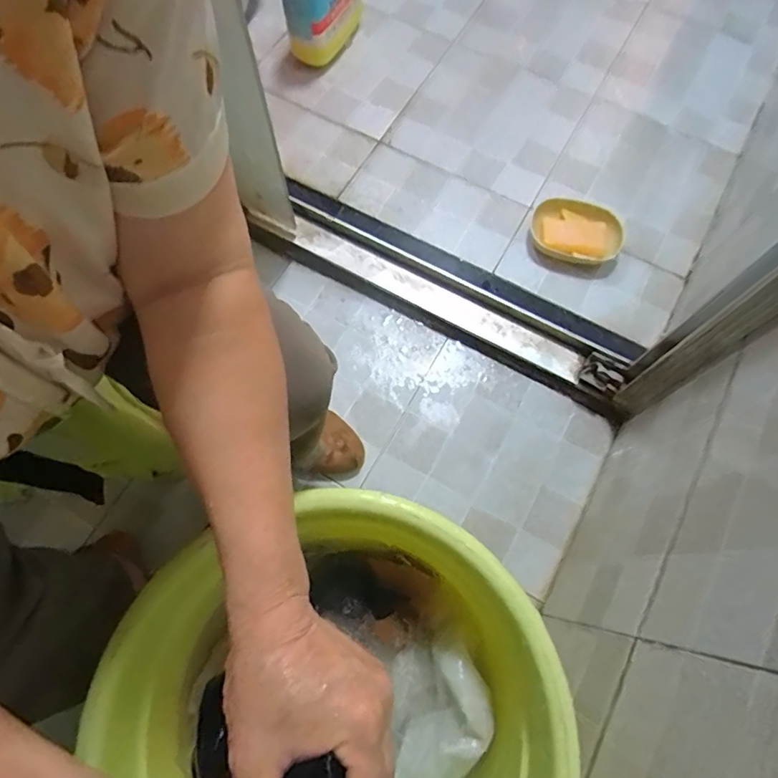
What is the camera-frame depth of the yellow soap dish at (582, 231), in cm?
84.9
